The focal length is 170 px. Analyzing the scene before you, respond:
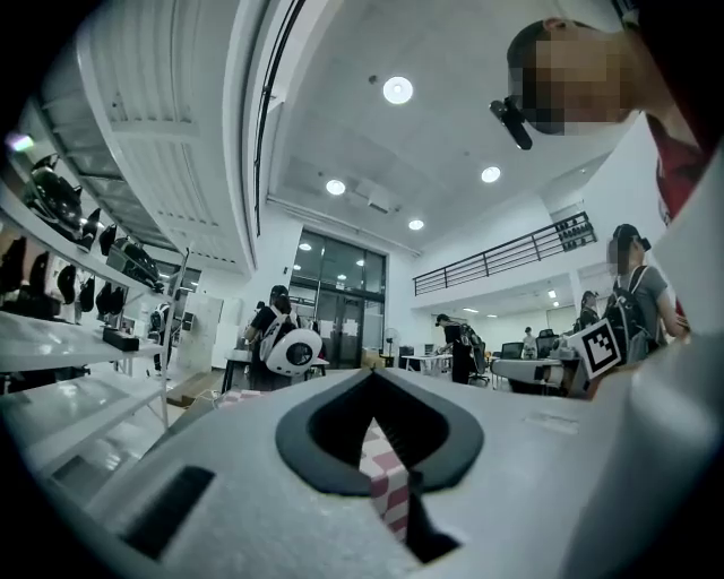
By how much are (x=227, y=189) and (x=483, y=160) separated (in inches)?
215.73

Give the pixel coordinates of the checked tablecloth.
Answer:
[388, 484]

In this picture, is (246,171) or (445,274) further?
(445,274)

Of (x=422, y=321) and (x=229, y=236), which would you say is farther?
(x=422, y=321)

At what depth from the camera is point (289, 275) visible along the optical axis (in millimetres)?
4599

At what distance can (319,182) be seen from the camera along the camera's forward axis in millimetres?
4662

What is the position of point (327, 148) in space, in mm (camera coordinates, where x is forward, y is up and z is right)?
(3668, 3561, -1031)

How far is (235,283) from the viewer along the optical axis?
381.4cm

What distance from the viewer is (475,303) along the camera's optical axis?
510.9 cm

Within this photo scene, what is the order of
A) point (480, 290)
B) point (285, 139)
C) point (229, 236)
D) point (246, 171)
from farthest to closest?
1. point (480, 290)
2. point (285, 139)
3. point (229, 236)
4. point (246, 171)

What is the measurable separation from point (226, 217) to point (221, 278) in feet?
8.75

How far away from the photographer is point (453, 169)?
12.683 feet

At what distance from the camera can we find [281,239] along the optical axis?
4694mm

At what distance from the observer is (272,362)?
3.391ft

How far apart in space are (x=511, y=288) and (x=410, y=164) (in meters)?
4.33

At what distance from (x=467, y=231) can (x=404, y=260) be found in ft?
8.91

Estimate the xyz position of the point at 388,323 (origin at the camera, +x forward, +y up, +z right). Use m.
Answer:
(5.820, -1.336, 0.742)

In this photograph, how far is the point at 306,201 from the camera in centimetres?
511.5
